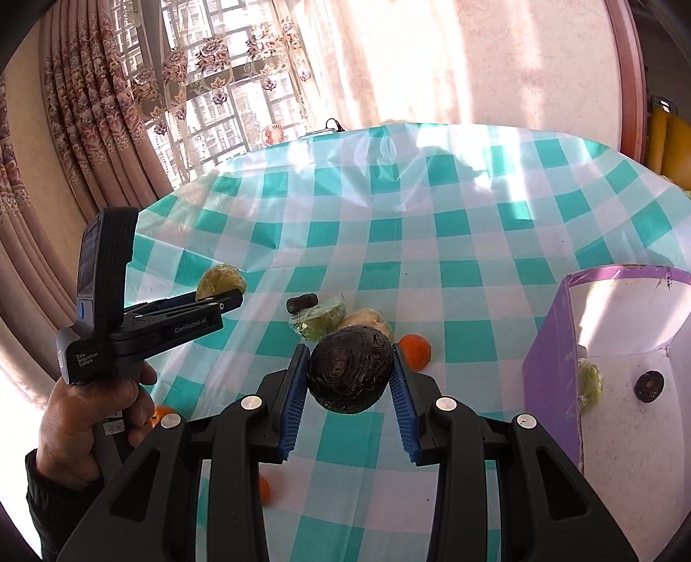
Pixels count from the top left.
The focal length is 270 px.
Could you figure out which of the small wrapped green fruit at (323, 320) and the point at (486, 72) is farther away? -> The point at (486, 72)
The point at (442, 238) nearer to the lens than the point at (258, 79)? Reply YES or NO. -> YES
From this vantage point, how far off is the point at (284, 421) (cm)? -> 6.9 cm
